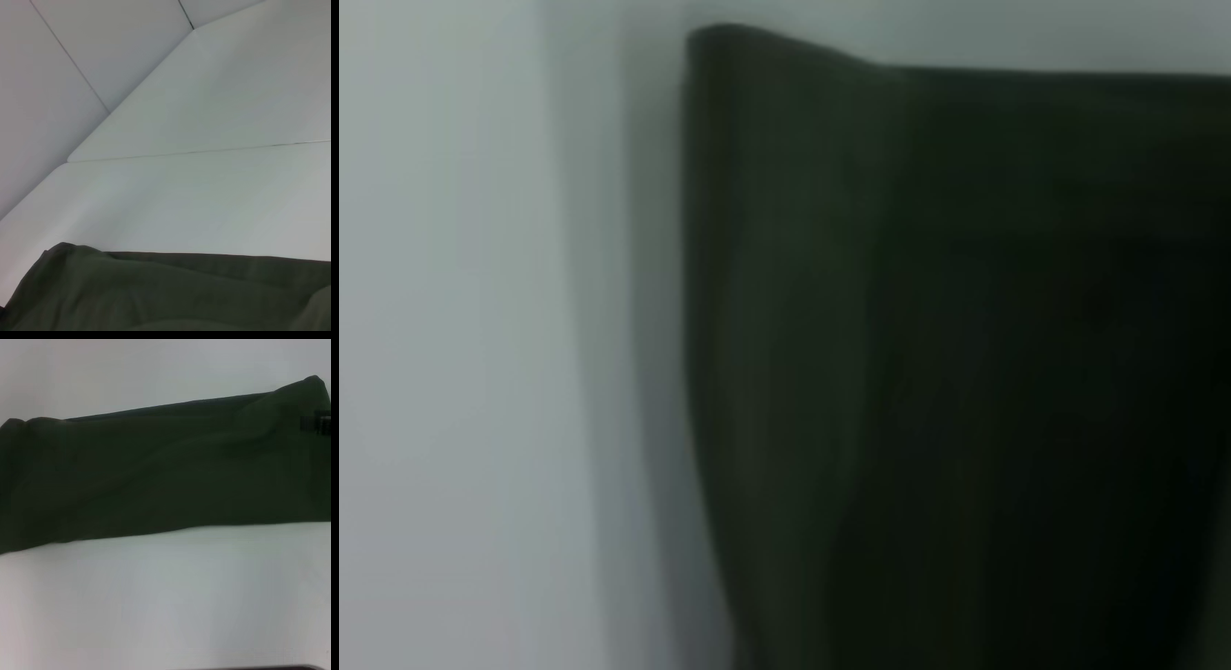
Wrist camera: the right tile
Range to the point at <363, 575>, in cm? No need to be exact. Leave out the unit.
17

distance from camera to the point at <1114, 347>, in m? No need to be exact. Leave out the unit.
0.22

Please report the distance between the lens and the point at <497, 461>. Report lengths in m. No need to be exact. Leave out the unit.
0.18

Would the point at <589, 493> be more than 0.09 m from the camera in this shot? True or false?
true

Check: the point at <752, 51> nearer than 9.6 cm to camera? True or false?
false

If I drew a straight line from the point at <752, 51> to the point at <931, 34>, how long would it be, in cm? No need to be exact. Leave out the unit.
3

